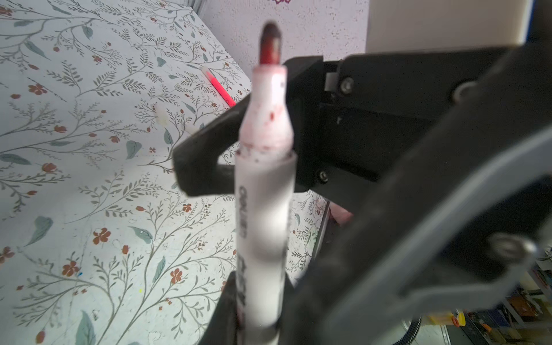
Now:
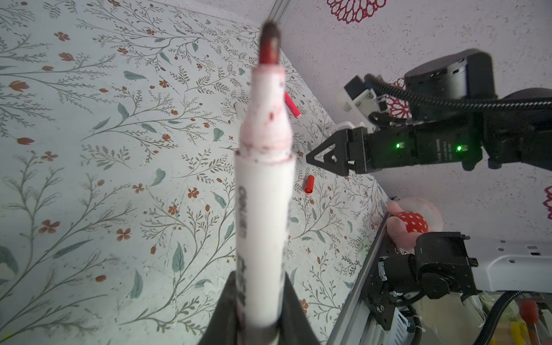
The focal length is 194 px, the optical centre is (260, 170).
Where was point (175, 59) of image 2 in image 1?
[54, 51]
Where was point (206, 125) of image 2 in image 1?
[114, 139]
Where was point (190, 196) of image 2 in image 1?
[97, 241]
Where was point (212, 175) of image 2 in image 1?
[129, 204]
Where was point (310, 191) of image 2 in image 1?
hidden
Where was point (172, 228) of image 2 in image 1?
[71, 294]
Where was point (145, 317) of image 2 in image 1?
out of view
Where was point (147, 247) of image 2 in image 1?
[29, 337]
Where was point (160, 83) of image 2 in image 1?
[31, 88]
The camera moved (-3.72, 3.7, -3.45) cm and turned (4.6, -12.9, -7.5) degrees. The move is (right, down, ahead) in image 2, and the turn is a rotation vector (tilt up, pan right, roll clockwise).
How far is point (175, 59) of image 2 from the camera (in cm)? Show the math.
Match in image 1: (54, 51)
Lens distortion: small, but non-square pixels can throw off triangulation
Estimated depth ≈ 39.1 cm
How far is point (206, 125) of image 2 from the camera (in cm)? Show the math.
Match in image 1: (114, 139)
Lens distortion: small
Corrected for the turn = (114, 139) rotated by (-4.6, 12.9, 7.5) degrees = (178, 144)
Shift in x = 178 - 206 = -28 px
Pixels from centre = 178 - 260 = -82 px
Depth = (focal length * move right - pixels from centre * move ahead) / shift = (194 * (-3.72) - (-82) * (-3.45)) / (-28) = (-721.68 - 282.9) / (-28) = -1004.58 / (-28) = 35.9 cm
